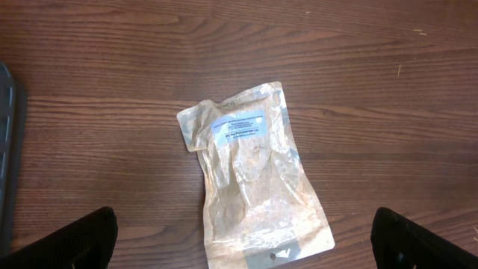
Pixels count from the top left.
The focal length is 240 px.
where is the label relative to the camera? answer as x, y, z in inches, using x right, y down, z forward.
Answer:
0.0, -0.5, 12.0
